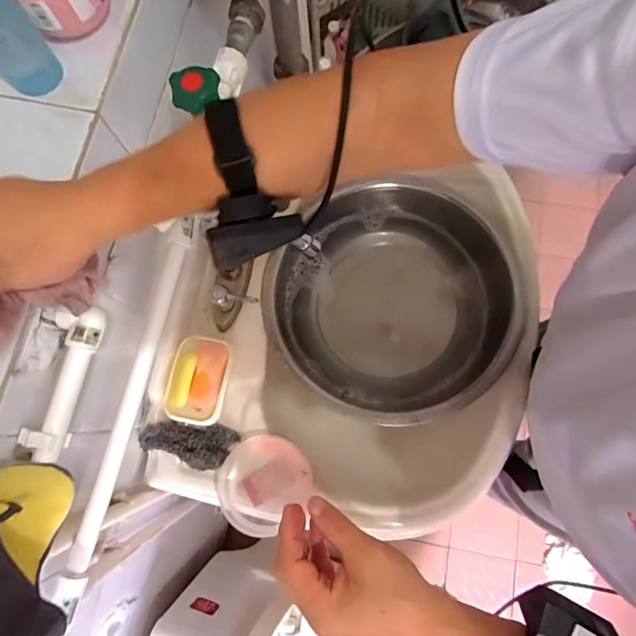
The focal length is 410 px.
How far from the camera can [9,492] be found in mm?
306

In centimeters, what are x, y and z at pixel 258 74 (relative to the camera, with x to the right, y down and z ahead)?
(-12.4, -50.6, 85.1)

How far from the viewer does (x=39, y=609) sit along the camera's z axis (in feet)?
0.90

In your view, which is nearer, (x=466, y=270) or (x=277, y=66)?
(x=466, y=270)

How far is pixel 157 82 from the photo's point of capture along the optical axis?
25.43 inches

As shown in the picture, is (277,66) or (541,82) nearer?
(541,82)

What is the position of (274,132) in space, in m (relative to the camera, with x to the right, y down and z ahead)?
(-0.029, -0.122, 0.270)

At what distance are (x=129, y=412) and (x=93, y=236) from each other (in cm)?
32.4

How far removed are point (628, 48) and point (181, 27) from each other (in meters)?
0.62

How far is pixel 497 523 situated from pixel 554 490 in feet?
3.77

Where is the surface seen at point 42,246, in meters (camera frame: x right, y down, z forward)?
(-0.180, -0.047, 0.267)

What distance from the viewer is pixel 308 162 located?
275mm

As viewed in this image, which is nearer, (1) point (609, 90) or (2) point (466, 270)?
(1) point (609, 90)

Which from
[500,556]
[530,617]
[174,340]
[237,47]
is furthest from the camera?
[500,556]

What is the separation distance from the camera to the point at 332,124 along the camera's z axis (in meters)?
0.27

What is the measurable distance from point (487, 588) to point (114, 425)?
1289 millimetres

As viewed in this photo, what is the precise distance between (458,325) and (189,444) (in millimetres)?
441

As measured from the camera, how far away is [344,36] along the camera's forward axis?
1.23 m

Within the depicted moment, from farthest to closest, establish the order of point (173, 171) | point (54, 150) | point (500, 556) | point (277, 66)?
1. point (500, 556)
2. point (277, 66)
3. point (54, 150)
4. point (173, 171)

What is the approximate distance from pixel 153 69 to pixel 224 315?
0.40m

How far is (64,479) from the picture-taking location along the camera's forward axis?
35.9 centimetres

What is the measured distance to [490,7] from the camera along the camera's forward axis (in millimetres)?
1164

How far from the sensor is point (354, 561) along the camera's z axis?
12.16 inches
